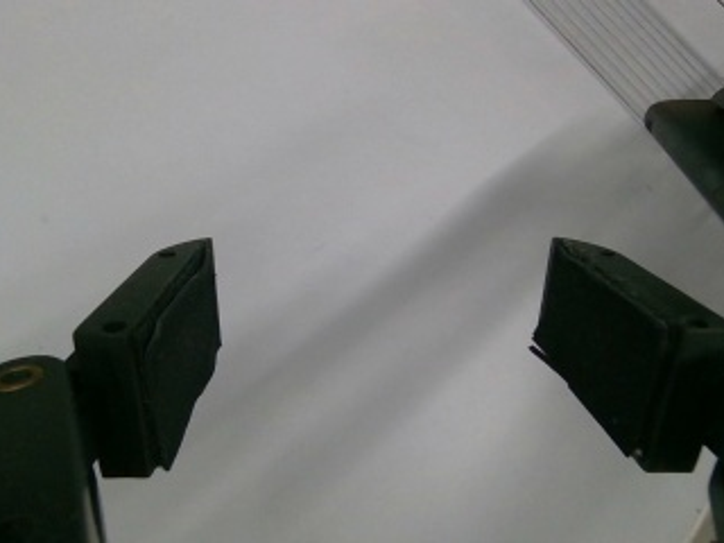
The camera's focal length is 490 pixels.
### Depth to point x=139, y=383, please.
7.1 centimeters

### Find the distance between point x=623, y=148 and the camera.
29.6 centimeters

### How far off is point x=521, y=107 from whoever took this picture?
28.4 centimeters

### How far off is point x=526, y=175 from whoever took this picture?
26.7 centimeters

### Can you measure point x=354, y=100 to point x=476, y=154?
7.1 centimeters

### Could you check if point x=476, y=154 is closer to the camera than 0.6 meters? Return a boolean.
true

